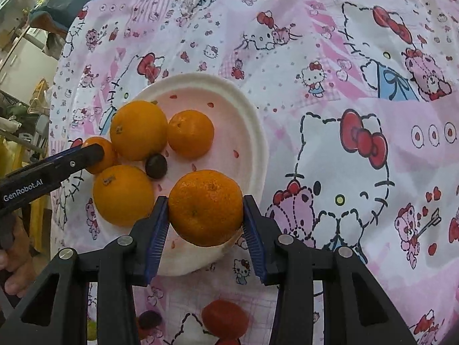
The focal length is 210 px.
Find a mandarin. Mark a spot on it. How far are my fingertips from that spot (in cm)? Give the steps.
Where the fingertips would meet: at (207, 206), depth ≈ 12.9 cm
Mandarin: at (205, 199), depth ≈ 9.8 cm
Ahead = object depth - fingertip depth = 9.8 - 12.9 = -3.1 cm
Right of the fingertips ≈ -0.1 cm
Down from the fingertips ≈ -1.3 cm
Total distance = √(ahead² + right² + down²) = √((-3.1)² + (-0.1)² + (-1.3)²) = 3.4 cm
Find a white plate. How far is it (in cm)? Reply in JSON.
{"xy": [238, 153], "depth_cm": 17.3}
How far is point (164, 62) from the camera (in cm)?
25.2
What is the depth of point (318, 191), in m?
0.127
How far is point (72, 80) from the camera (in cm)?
34.5
